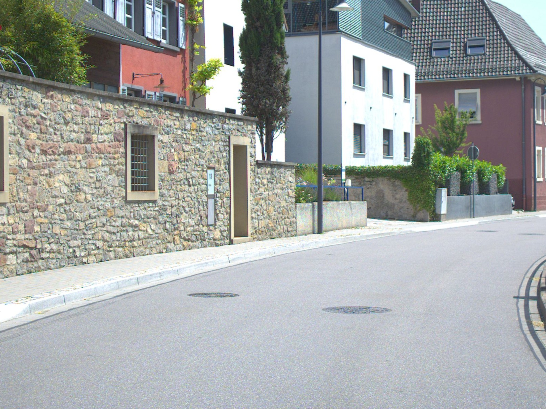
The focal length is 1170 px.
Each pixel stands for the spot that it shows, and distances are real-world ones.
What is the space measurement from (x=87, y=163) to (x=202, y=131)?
17.1 feet

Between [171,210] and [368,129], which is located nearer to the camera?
[171,210]

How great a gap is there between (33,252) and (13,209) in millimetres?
902

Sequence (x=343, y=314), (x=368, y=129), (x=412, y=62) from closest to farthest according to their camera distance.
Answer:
(x=343, y=314) < (x=368, y=129) < (x=412, y=62)

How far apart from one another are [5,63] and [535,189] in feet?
157

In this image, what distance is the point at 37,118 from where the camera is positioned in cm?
1751

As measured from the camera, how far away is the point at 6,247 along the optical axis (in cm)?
1654

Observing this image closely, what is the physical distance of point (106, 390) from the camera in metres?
8.68

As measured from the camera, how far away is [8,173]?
54.6 feet

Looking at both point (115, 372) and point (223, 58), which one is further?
point (223, 58)

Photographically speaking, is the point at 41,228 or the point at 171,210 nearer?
the point at 41,228

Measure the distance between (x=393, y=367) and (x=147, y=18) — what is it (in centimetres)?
1933

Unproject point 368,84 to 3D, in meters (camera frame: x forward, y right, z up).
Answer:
(50.50, 4.10, 5.18)

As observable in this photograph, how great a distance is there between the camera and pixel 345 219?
34738mm

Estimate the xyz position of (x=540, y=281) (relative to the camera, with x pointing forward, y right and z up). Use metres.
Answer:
(19.57, 4.47, -1.28)

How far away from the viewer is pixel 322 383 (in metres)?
9.19

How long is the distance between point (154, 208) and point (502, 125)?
144 ft

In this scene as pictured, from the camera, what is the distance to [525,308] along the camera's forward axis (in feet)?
49.9

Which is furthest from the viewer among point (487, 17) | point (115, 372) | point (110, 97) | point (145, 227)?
point (487, 17)

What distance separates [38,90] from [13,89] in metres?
0.80

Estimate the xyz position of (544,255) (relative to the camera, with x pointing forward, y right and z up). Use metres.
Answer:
(26.25, 6.08, -1.13)

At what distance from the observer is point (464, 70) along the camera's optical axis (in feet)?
209

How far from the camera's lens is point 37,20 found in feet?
62.2
